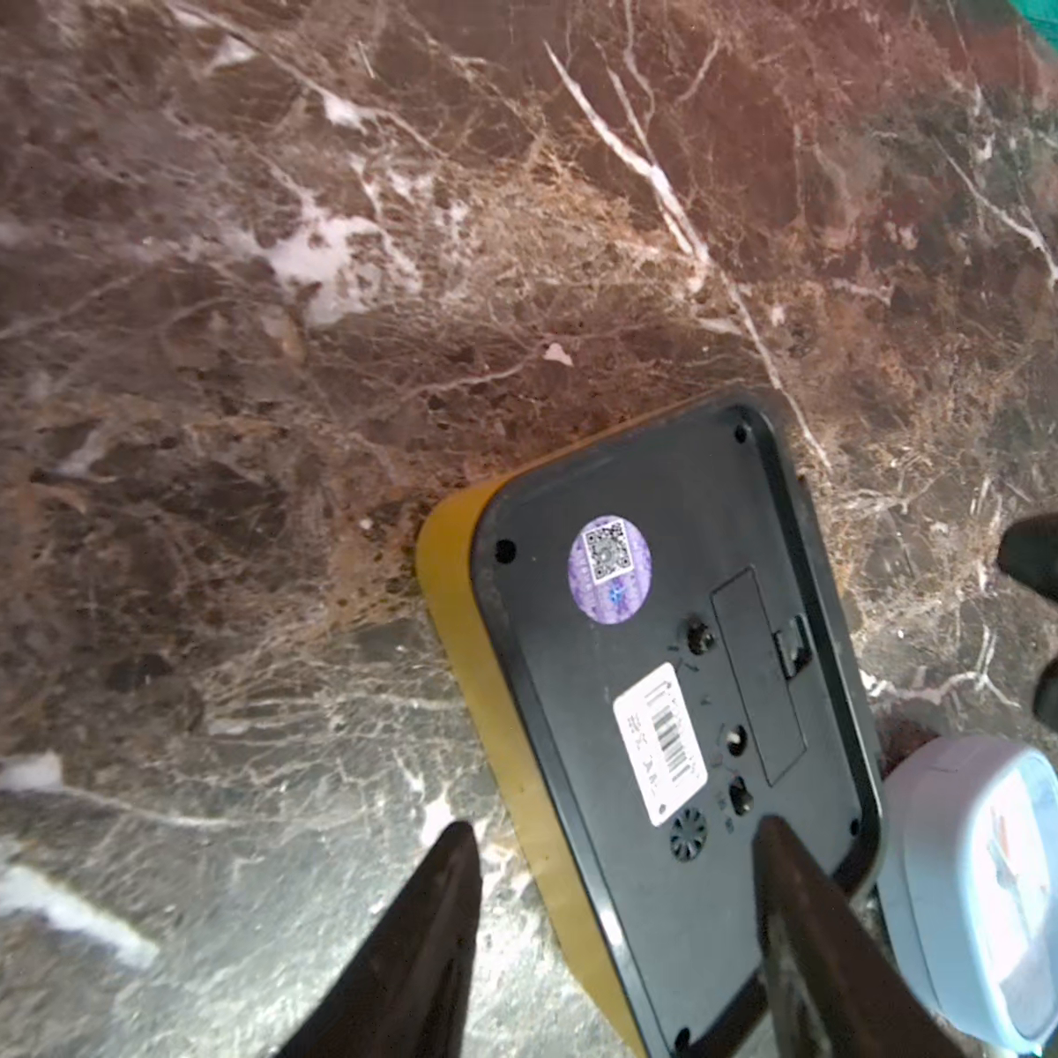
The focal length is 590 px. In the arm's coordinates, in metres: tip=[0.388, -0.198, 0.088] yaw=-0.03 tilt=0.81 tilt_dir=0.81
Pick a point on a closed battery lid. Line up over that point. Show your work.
Closed battery lid: pixel (756, 676)
Where the gripper would land: (454, 749)
Offset right in the picture: about 0.071 m
Offset up in the picture: about 0.015 m
Picture right, in the arm's axes = (cos(yaw), sin(yaw)) = (cos(-0.03), sin(-0.03)) = (1.000, -0.030)
Picture up, in the arm's axes = (-sin(yaw), cos(yaw)) = (0.030, 1.000)
Move = offset right * picture right + offset up * picture up = 0.071 * (1.000, -0.030) + 0.015 * (0.030, 1.000) = (0.071, 0.013) m
New position = tip + move = (0.388, -0.198) + (0.071, 0.013) = (0.459, -0.185) m
Length of the move = sqrt(0.071^2 + 0.013^2) = 0.072 m
Lined up before the move (within 0.02 m)? 0.072 >= 0.02, so no
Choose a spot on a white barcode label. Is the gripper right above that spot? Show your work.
White barcode label: pixel (668, 742)
Where the gripper would land: (454, 749)
Offset right in the picture: about 0.039 m
Offset up in the picture: about 0.003 m
Picture right, in the arm's axes = (cos(yaw), sin(yaw)) = (cos(-0.03), sin(-0.03)) = (1.000, -0.030)
Picture up, in the arm's axes = (-sin(yaw), cos(yaw)) = (0.030, 1.000)
Move = offset right * picture right + offset up * picture up = 0.039 * (1.000, -0.030) + 0.003 * (0.030, 1.000) = (0.039, 0.002) m
New position = tip + move = (0.388, -0.198) + (0.039, 0.002) = (0.427, -0.196) m
Length of the move = sqrt(0.039^2 + 0.002^2) = 0.039 m
Lined up (within 0.02 m)? 0.039 >= 0.02, so no
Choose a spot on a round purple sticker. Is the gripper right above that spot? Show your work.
Round purple sticker: pixel (611, 566)
Where the gripper would land: (454, 749)
Offset right in the picture: about 0.022 m
Offset up in the picture: about 0.044 m
Picture right, in the arm's axes = (cos(yaw), sin(yaw)) = (cos(-0.03), sin(-0.03)) = (1.000, -0.030)
Picture up, in the arm's axes = (-sin(yaw), cos(yaw)) = (0.030, 1.000)
Move = offset right * picture right + offset up * picture up = 0.022 * (1.000, -0.030) + 0.044 * (0.030, 1.000) = (0.023, 0.043) m
New position = tip + move = (0.388, -0.198) + (0.023, 0.043) = (0.411, -0.155) m
Length of the move = sqrt(0.023^2 + 0.043^2) = 0.049 m
Lined up (within 0.02 m)? 0.049 >= 0.02, so no
